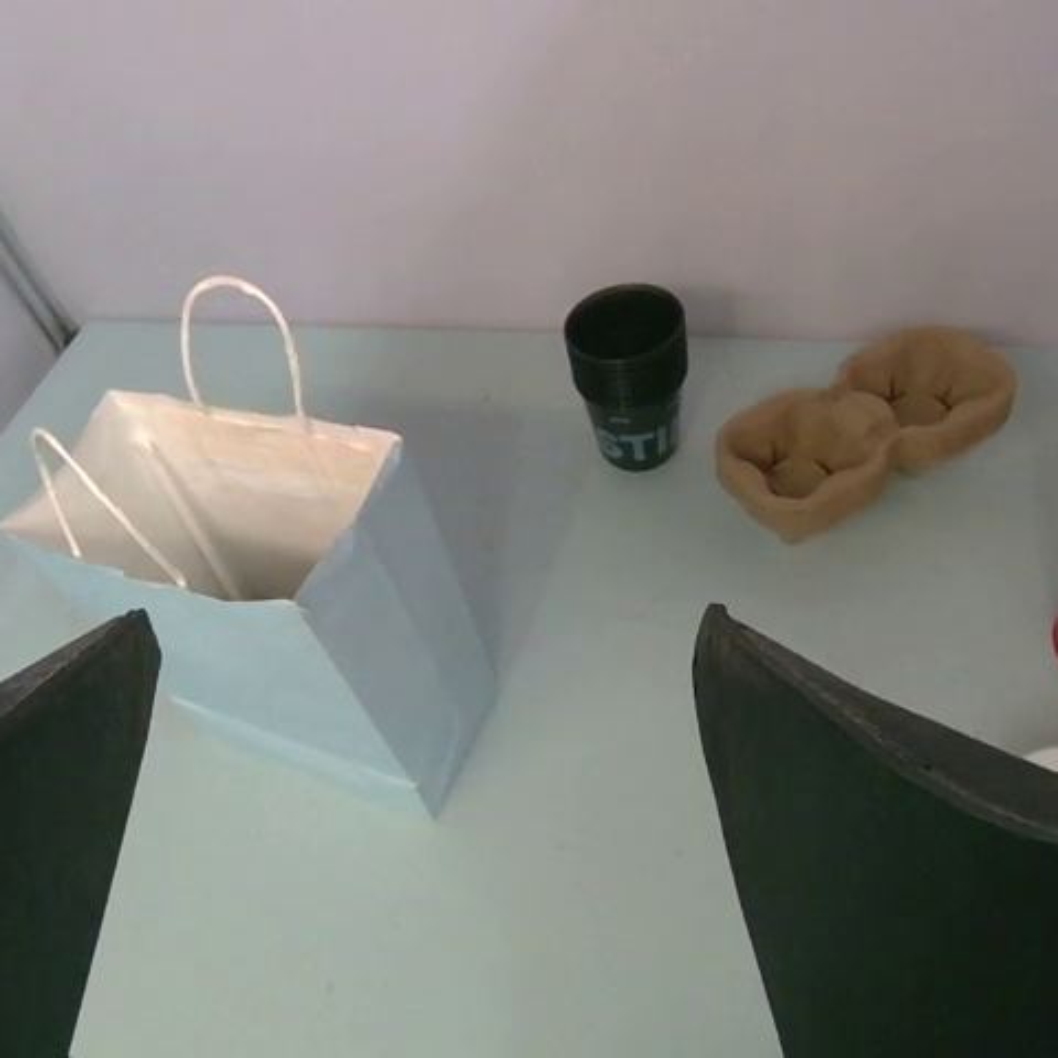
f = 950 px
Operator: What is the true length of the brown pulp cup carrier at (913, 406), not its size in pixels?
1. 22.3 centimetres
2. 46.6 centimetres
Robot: 1
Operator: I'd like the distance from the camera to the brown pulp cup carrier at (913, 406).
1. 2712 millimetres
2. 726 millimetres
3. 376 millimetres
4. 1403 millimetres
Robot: 2
